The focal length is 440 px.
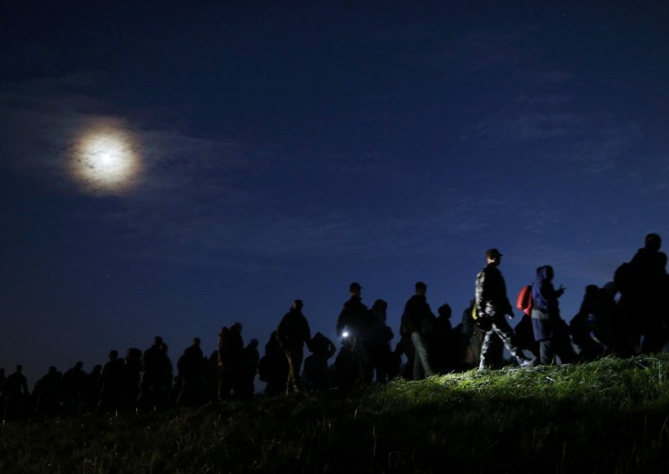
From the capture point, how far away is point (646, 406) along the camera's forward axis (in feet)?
13.0

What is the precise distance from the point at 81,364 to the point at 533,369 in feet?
50.6

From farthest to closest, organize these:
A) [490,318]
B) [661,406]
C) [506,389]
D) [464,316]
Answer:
[464,316]
[490,318]
[506,389]
[661,406]

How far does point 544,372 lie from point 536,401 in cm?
147

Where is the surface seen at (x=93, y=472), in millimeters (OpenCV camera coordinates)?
(-2714, 2657, 4850)

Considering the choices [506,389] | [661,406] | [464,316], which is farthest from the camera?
[464,316]

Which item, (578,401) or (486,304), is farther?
(486,304)

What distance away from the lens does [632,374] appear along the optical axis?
5.16 m

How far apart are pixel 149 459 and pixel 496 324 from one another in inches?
208

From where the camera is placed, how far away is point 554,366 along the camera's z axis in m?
6.40

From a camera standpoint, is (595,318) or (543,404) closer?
(543,404)

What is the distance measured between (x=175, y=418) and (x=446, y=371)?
206 inches

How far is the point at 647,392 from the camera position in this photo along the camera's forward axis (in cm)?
446

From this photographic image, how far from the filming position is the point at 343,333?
8720mm

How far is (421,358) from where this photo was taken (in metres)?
8.13

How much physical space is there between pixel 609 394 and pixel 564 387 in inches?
19.3

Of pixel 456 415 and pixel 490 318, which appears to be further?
pixel 490 318

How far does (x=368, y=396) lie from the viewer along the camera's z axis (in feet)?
20.6

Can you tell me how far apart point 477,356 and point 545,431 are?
553 centimetres

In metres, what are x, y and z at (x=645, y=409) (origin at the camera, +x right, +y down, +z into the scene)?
(2.79, 1.55, 3.91)

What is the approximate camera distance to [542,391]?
5.05m

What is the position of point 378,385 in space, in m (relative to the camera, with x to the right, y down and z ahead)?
(0.74, 2.52, 7.35)

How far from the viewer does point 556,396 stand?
476cm
